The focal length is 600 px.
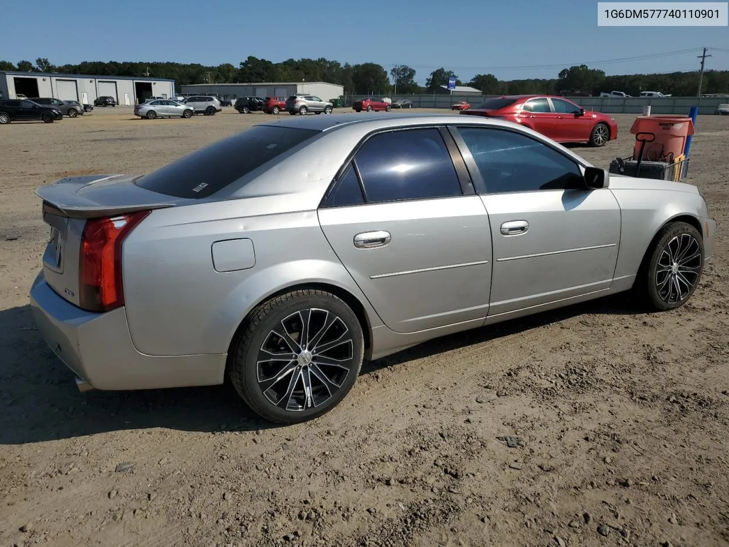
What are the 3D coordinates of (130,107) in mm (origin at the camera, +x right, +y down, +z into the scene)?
(-29183, -20697, 75074)

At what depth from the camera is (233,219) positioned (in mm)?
2954

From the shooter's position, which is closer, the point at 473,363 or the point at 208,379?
the point at 208,379

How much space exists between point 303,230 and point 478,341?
186 cm

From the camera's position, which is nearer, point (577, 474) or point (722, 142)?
point (577, 474)

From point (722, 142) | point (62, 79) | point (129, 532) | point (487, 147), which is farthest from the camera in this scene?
point (62, 79)

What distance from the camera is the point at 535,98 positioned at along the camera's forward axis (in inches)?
691

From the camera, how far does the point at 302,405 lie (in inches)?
129

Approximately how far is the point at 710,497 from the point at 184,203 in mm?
2799

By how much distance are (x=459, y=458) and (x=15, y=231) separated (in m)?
6.58

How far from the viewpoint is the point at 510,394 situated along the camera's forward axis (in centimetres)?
360

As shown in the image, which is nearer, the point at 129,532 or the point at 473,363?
the point at 129,532

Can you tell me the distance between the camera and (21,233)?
7198mm

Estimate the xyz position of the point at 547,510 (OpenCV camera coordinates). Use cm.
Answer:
(79, 102, 258)

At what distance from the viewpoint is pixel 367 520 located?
2540mm

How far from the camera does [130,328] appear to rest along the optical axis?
111 inches

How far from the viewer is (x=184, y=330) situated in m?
2.90

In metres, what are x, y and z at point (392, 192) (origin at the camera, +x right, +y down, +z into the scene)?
(0.16, -0.47, 3.45)

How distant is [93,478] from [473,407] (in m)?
2.01

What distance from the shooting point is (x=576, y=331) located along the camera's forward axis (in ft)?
14.9

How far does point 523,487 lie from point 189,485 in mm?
1530

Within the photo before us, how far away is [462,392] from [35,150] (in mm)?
18364

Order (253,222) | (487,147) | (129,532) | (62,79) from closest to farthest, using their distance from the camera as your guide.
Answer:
(129,532), (253,222), (487,147), (62,79)
